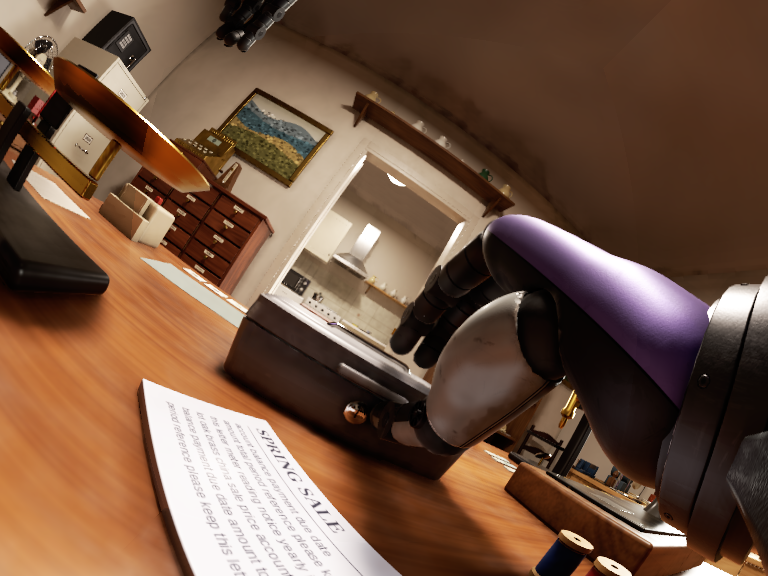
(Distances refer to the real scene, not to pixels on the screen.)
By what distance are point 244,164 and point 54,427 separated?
8.053ft

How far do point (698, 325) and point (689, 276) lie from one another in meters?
3.422

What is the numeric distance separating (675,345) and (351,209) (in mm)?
5424

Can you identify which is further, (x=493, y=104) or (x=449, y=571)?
(x=493, y=104)

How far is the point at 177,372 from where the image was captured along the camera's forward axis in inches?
7.39

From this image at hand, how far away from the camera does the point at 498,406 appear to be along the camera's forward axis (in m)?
0.128

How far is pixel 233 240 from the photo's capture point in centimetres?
173.4

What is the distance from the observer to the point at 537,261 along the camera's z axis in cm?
13.3

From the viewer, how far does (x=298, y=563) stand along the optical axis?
0.084 metres

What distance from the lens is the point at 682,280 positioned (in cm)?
214.4

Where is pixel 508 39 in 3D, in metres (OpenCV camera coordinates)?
(0.762, -1.522, 1.477)

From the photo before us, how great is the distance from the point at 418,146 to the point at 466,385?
2533 millimetres

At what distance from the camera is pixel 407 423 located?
0.185m

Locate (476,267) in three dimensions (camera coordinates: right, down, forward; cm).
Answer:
(6.6, -1.5, 22.4)

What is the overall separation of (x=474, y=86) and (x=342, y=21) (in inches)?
46.37

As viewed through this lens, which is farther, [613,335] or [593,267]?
[593,267]

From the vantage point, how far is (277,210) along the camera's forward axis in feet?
7.141

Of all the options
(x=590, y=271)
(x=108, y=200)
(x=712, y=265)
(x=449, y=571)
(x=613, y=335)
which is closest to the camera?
(x=613, y=335)

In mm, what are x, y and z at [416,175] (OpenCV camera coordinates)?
(252, -871, 2403)

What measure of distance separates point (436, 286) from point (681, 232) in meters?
2.852

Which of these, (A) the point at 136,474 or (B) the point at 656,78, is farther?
(B) the point at 656,78

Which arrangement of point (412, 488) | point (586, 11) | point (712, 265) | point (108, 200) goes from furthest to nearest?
point (712, 265) > point (586, 11) > point (108, 200) > point (412, 488)

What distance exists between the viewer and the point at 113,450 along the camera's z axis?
0.273 feet
